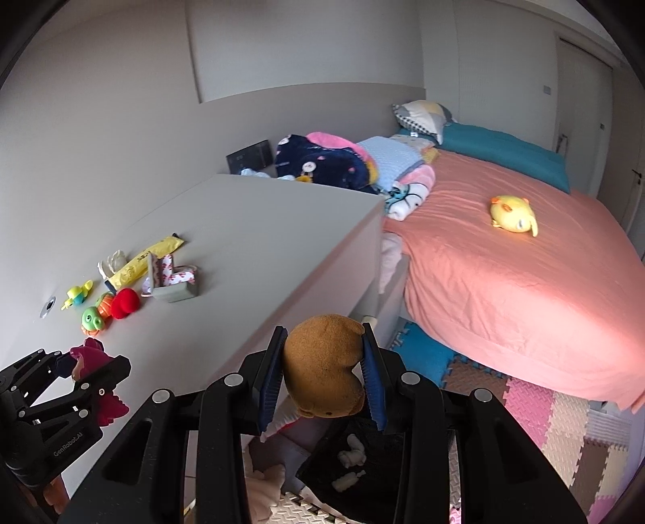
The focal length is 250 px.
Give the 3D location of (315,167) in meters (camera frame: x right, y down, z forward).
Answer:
(-0.017, -0.284, 0.636)

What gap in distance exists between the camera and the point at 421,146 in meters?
1.254

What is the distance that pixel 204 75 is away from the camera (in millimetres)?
452

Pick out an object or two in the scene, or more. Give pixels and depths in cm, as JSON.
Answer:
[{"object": "brown plush toy", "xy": [323, 371], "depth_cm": 9.2}, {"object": "black bin", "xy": [363, 464], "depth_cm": 62.3}, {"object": "pink bed", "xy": [524, 282], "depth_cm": 57.4}]

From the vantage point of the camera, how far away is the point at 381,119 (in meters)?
1.348

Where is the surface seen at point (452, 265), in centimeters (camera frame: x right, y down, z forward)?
(40.8, -1.8, 70.0)

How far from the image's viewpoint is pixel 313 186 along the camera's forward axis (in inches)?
18.00

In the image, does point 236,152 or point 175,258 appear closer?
point 175,258

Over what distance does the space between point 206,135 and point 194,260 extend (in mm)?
447

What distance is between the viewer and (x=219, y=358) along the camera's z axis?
0.669 ft

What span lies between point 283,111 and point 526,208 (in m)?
0.973

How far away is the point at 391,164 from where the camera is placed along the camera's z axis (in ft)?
2.802

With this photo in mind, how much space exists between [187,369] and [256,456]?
77.5 centimetres

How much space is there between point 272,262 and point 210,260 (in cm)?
9.2

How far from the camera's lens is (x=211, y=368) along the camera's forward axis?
196 millimetres

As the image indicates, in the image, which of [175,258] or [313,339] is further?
[175,258]

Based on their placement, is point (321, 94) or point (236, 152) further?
point (321, 94)

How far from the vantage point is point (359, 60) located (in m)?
0.965
